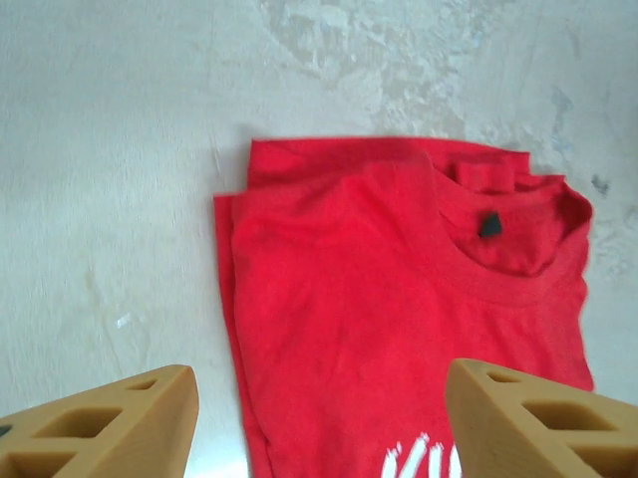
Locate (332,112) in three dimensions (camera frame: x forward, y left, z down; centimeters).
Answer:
(22.0, -1.0, -7.1)

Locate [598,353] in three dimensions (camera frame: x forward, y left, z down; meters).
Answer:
(0.361, -0.267, 0.110)

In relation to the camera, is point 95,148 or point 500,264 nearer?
point 95,148

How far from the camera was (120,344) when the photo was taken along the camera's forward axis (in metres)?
0.167

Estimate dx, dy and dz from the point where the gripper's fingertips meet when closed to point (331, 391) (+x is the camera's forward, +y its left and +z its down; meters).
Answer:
(0.105, -0.008, 0.045)

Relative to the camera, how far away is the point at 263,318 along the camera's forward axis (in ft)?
0.612

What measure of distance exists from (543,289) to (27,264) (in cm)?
29.0

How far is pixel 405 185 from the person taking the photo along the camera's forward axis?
213 millimetres

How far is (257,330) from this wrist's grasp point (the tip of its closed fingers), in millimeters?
96

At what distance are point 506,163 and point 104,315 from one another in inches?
10.52

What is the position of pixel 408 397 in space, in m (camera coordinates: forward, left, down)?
(0.220, -0.053, 0.092)

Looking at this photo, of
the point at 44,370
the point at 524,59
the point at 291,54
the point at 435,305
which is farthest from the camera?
the point at 524,59

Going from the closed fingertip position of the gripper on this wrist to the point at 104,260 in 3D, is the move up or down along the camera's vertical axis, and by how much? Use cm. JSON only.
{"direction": "up", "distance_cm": 2.4}

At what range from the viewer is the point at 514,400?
7.0 cm

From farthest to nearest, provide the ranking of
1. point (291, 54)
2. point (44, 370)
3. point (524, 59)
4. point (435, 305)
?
point (524, 59) > point (435, 305) > point (291, 54) > point (44, 370)

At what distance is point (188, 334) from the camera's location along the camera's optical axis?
7.13 inches

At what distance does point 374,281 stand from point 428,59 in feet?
0.505

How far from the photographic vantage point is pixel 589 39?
35.6 cm

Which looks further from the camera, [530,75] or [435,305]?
[530,75]

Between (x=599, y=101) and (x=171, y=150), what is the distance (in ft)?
1.294

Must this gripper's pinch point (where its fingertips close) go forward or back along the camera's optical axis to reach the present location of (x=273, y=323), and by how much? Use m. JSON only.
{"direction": "forward", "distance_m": 0.096}

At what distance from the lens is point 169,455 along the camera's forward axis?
79 mm

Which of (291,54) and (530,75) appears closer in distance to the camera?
(291,54)

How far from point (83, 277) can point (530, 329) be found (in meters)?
0.267

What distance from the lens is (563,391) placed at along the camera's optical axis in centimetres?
7.3

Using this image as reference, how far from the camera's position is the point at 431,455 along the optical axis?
0.750ft

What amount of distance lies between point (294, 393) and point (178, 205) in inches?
4.21
